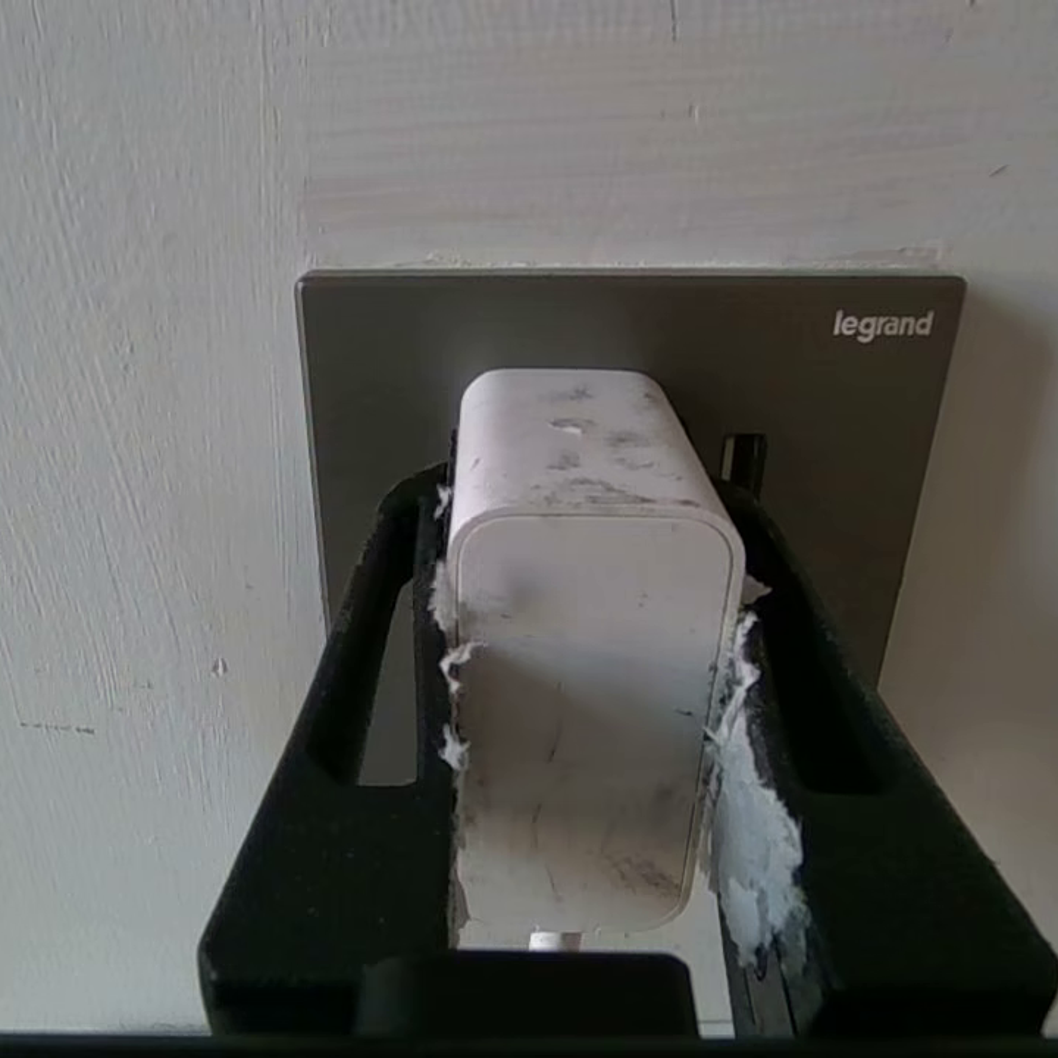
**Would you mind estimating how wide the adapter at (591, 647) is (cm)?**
2.8 centimetres, roughly.

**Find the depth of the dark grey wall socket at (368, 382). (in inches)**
It's roughly 5.1 inches from the lens.

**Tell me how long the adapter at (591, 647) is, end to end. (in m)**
It's about 0.069 metres long.

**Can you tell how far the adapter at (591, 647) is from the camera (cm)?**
Around 9.8 centimetres.

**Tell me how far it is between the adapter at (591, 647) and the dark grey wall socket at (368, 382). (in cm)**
I get 5.2 centimetres.

